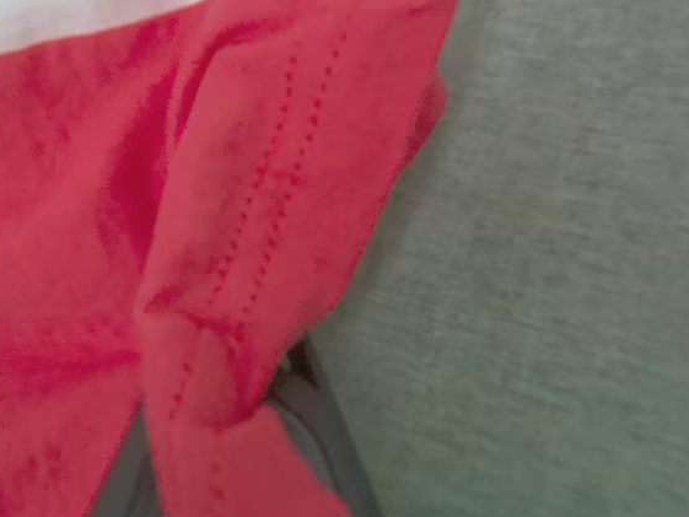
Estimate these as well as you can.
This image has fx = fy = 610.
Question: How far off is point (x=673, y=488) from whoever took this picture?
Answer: 10.1 centimeters

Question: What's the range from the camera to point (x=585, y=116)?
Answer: 11.4 centimeters

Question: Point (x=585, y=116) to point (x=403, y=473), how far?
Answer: 7.0 centimeters

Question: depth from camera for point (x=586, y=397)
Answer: 10.5 centimeters

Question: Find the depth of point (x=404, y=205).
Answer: 11.5 centimeters

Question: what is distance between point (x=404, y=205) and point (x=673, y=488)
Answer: 5.9 centimeters

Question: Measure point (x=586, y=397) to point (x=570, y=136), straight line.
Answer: 4.4 centimeters

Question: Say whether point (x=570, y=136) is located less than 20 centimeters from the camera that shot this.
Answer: yep

